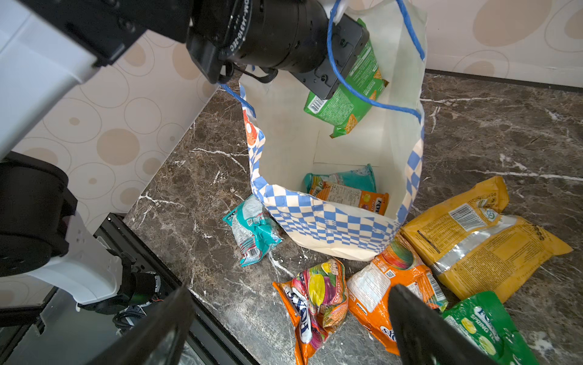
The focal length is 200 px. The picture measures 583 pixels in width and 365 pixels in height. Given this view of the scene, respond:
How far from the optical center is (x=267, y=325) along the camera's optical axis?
15.44 inches

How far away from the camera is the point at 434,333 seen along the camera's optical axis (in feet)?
0.220

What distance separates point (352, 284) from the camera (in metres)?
0.353

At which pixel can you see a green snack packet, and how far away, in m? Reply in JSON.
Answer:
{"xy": [346, 101], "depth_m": 0.270}

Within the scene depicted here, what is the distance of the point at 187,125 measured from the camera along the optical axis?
0.759 m

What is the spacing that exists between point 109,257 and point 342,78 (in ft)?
1.520

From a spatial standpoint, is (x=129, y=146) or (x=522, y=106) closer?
(x=522, y=106)

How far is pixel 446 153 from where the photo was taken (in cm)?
42.1

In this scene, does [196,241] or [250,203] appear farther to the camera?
[196,241]

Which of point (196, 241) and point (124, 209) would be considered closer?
point (196, 241)

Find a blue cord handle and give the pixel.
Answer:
(373, 102)

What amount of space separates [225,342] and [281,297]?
138mm

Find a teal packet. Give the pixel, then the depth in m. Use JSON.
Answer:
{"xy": [346, 176], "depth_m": 0.446}

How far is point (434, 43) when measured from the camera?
49.5 centimetres

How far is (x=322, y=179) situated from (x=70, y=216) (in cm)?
40.2

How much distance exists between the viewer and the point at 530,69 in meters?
0.439

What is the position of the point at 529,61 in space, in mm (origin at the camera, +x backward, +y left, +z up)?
(-431, -506, 236)

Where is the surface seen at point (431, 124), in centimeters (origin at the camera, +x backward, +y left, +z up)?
(-45.5, -31.4, 11.8)

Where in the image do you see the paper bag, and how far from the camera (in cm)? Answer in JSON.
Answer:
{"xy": [331, 220], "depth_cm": 20.5}

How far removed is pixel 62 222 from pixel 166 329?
0.272m

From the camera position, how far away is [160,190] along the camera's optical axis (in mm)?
620
